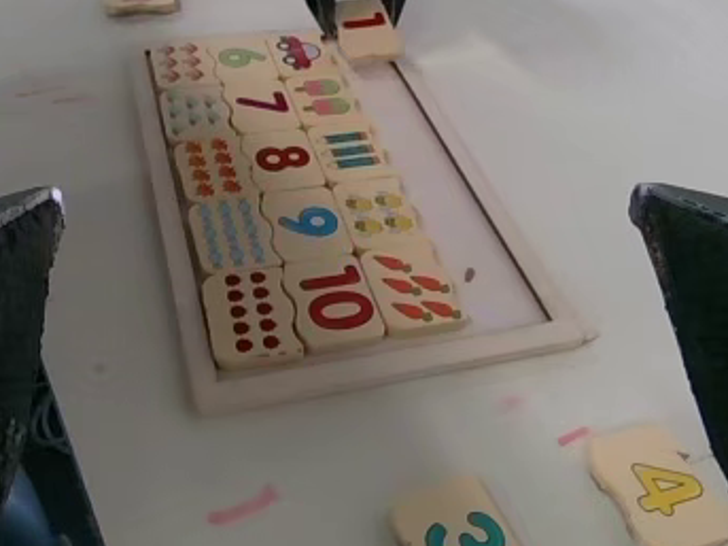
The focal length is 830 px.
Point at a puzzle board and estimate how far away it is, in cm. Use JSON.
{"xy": [512, 309], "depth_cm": 28.0}
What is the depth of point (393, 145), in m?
0.34
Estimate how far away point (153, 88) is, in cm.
36.5
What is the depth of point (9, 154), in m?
0.33
